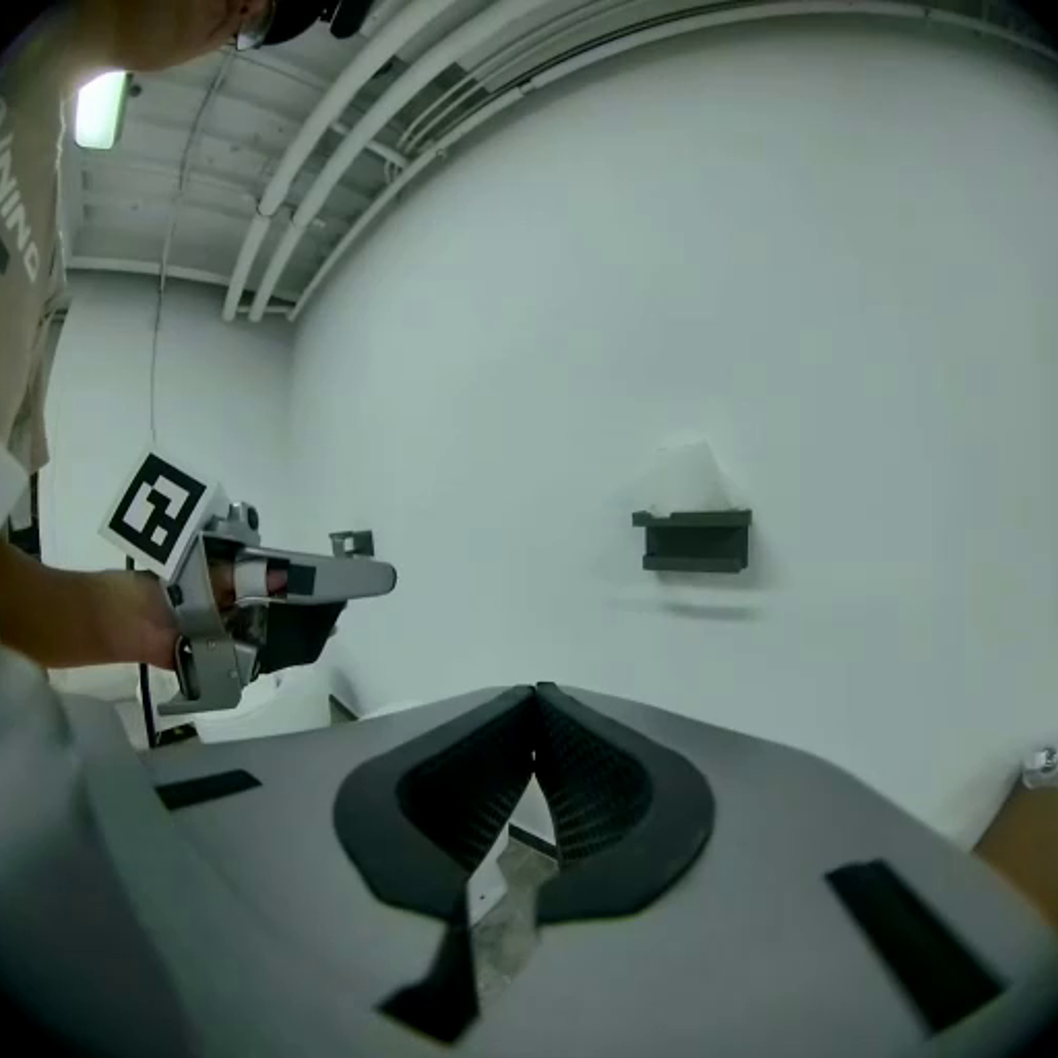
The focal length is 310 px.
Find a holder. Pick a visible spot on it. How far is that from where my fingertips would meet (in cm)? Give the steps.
Where the fingertips would meet: pixel (517, 674), depth ~ 10.7 cm
Holder: pixel (695, 540), depth ~ 47.4 cm
Forward = object depth - fingertip depth = 47.4 - 10.7 = 36.7 cm
Right of the fingertips ~ 26.3 cm
Down from the fingertips ~ -3.2 cm
Total distance = sqrt(forward**2 + right**2 + down**2) = sqrt(36.7**2 + 26.3**2 + (-3.2)**2) = 45.3 cm
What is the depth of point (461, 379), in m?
0.733
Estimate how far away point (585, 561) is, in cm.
59.0
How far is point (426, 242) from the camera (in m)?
0.797
